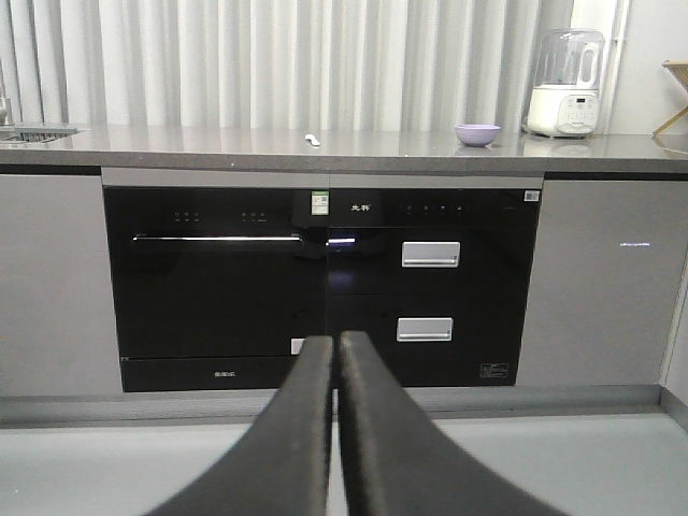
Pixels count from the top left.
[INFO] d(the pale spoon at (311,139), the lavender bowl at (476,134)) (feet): 1.6
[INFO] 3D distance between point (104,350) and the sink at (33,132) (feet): 2.6
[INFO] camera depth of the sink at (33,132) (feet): 5.8
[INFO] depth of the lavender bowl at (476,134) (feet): 5.1
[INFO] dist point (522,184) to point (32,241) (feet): 4.3
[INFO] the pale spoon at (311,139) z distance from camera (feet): 5.4
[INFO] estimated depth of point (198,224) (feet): 4.7
